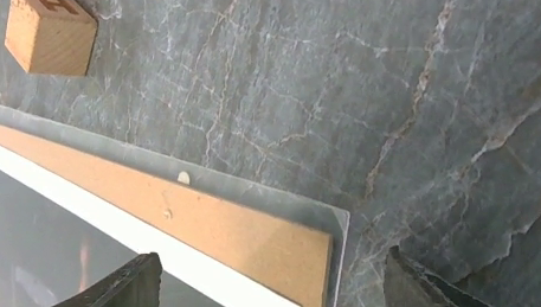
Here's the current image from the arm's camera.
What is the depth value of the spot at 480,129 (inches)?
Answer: roughly 5.2 inches
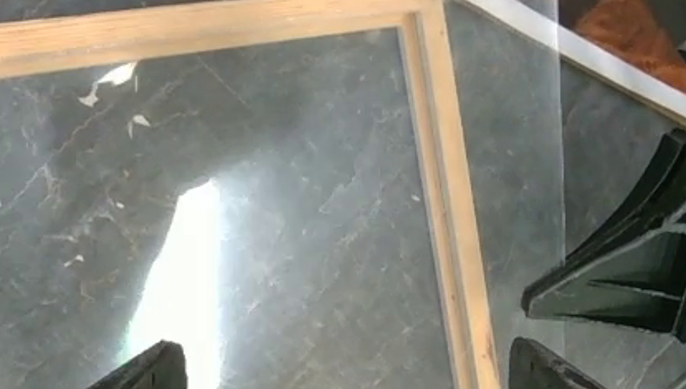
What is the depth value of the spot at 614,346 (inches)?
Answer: roughly 19.1 inches
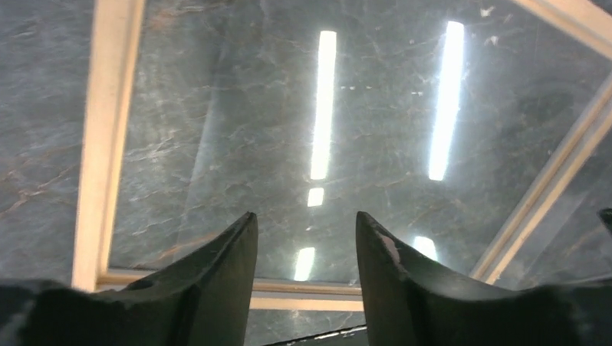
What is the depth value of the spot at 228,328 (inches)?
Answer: roughly 3.6 inches
